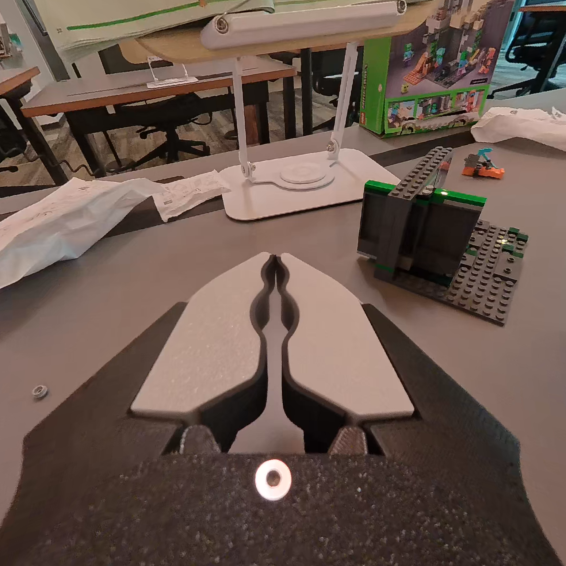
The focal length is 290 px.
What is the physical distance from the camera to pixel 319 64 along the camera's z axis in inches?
83.56

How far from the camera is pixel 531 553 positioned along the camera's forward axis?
4.6 cm

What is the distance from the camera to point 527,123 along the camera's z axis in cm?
41.2

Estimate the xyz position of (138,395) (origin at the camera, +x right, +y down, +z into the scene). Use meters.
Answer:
(-0.032, 0.025, 0.066)

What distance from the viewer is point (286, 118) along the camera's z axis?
187.6 cm

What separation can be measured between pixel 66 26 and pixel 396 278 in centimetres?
32.8

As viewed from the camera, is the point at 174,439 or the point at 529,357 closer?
the point at 174,439

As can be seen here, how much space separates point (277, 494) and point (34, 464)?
0.04 meters

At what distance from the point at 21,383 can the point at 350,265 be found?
0.876ft

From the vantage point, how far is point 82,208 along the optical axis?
0.28 metres

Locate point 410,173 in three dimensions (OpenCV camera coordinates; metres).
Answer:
(0.097, -0.084, 0.223)

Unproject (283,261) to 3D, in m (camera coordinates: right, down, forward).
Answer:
(0.000, -0.009, 0.118)

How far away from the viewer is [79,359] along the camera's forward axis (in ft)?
0.70

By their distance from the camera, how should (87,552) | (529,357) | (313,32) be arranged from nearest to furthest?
1. (87,552)
2. (529,357)
3. (313,32)

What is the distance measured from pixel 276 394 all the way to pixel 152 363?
0.13m

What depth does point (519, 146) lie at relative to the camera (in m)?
0.44

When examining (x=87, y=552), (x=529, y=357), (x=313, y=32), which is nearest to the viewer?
(x=87, y=552)

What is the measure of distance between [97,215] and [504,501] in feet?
1.15

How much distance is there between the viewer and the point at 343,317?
0.09 m

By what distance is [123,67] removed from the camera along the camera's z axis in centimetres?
189.7

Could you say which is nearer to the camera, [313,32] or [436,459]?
[436,459]

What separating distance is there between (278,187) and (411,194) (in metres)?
0.22
